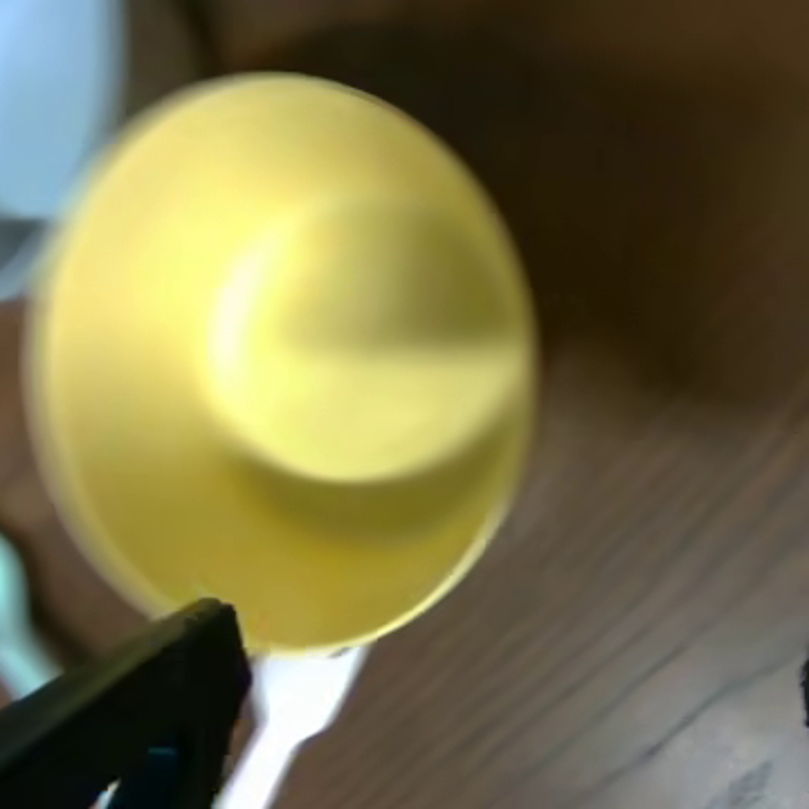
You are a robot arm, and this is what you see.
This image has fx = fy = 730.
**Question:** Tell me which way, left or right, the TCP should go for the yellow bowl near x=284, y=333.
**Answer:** Going by the photo, left.

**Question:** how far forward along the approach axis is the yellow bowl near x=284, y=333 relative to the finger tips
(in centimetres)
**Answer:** That'd be 11.5 cm.

